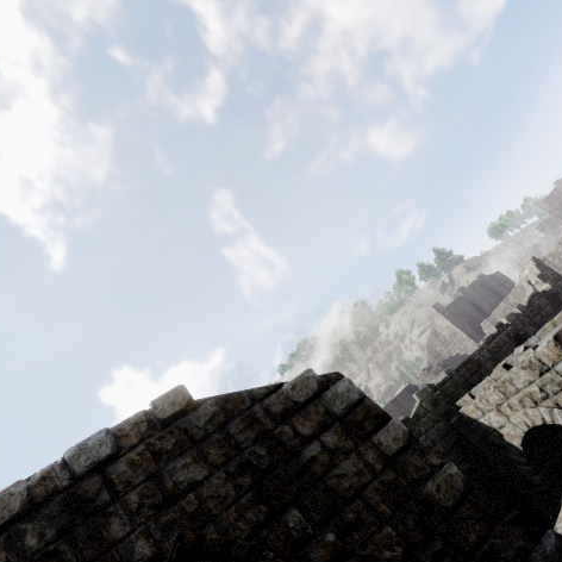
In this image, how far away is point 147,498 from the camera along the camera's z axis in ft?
15.6

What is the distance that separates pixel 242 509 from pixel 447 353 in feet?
145

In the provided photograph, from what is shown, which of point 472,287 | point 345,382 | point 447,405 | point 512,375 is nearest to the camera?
point 345,382

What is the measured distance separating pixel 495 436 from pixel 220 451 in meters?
9.65

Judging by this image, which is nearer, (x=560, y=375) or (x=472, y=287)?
(x=560, y=375)

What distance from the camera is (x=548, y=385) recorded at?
917 centimetres

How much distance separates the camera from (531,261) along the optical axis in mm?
18694

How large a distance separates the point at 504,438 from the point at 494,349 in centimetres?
459

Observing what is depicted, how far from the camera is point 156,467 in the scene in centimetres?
502

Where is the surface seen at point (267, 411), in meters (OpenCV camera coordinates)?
(-0.22, 2.03, 5.70)

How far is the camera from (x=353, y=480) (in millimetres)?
5167

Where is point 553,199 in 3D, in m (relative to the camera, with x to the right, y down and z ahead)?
(56.50, -16.39, 82.64)

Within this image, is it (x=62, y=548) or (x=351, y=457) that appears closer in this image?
(x=62, y=548)

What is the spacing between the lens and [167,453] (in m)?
5.16

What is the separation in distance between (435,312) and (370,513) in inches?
1616

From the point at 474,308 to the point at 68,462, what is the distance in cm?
4658

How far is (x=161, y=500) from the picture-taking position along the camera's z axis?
4.76 metres

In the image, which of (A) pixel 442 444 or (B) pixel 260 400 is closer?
(B) pixel 260 400

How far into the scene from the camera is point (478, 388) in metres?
11.0

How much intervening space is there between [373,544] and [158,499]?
9.39 feet

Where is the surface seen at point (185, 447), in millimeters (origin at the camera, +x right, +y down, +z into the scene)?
(-1384, 2402, 5234)

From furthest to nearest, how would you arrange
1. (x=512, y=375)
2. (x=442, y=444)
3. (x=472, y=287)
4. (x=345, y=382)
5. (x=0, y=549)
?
(x=472, y=287)
(x=442, y=444)
(x=512, y=375)
(x=345, y=382)
(x=0, y=549)

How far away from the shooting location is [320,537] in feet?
15.3
